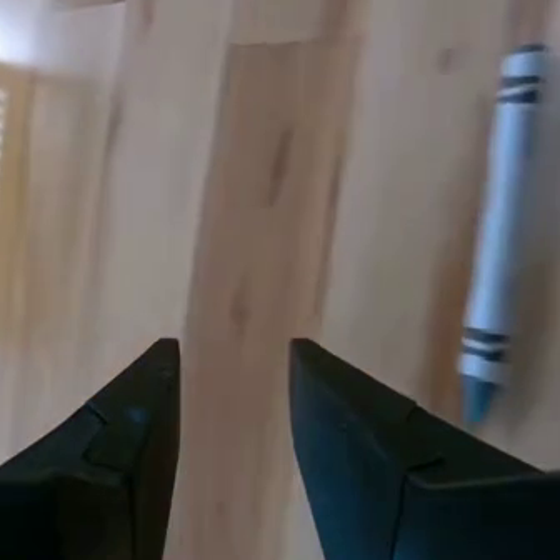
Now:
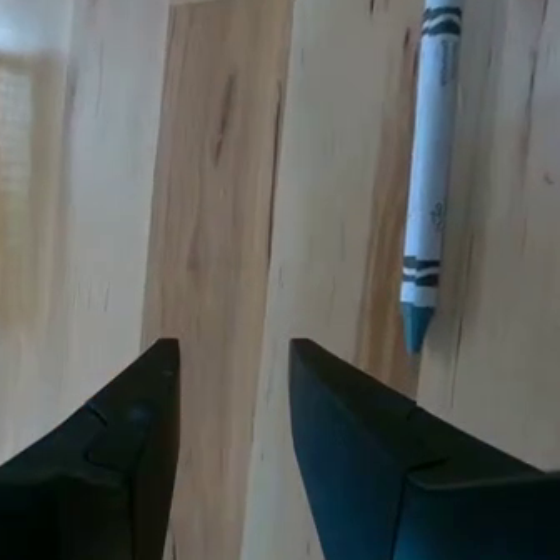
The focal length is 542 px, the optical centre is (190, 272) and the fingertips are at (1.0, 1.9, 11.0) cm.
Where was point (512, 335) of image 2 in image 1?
out of view
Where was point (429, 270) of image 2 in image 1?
[495, 345]
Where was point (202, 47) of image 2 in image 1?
[258, 89]
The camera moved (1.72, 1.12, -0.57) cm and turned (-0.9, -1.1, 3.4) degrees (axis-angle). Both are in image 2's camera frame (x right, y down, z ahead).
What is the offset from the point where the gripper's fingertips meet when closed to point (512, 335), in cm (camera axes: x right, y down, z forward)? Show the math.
Match in image 1: out of view, so can't triangulate
Depth: about 12.7 cm
Right of the camera = (x - centre x) * depth / focal length = (512 - 190) * 12.7 / 542 = 7.5 cm
Down from the camera = (y - centre y) * depth / focal length = (335 - 272) * 12.7 / 542 = 1.5 cm
From the fingertips = (right, down, depth) - fingertips = (7.5, 1.5, 12.7) - (1.0, 1.9, 11.0) = (6.5, -0.4, 1.7) cm
Is that point where the fingertips would close? no
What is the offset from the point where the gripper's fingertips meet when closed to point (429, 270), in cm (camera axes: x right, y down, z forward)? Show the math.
Match in image 1: (495, 345)
Lens distortion: small
With the camera's turn undone = (495, 345) rotated by (0.9, 1.1, -3.4) degrees = (512, 318)
Disparity in x = 512 - 429 = 83 px
Pixels from centre = 512 - 190 = 322 px
Depth = (focal length * move right - pixels from centre * move ahead) / disparity = (542 * 1.72 - 322 * (-0.57)) / 83 = (932.24 - (-183.54)) / 83 = 1115.78 / 83 = 13.4 cm
Right of the camera = (x - centre x) * depth / focal length = (429 - 190) * 13.4 / 542 = 5.9 cm
Down from the camera = (y - centre y) * depth / focal length = (270 - 272) * 13.4 / 542 = 0.0 cm
From the fingertips = (right, down, depth) - fingertips = (5.9, 0.0, 13.4) - (1.0, 1.9, 11.0) = (4.9, -1.9, 2.4) cm
Is that point where the fingertips would close? no
